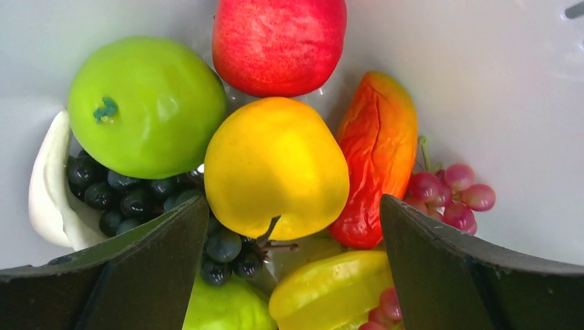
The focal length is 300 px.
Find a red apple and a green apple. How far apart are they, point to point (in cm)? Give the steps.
Red apple: at (278, 41), depth ~ 14.1 cm
Green apple: at (144, 103), depth ~ 13.6 cm
Difference across the image ~ 6.8 cm
Depth difference = 14.1 - 13.6 = 0.5 cm
Straight-line distance = sqrt(difference across the image**2 + depth difference**2) = sqrt(6.8**2 + 0.5**2) = 6.8 cm
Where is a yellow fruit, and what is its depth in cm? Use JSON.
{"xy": [275, 158], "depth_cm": 13.4}
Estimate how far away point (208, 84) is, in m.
0.156
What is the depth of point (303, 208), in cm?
14.6
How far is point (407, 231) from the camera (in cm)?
11.2
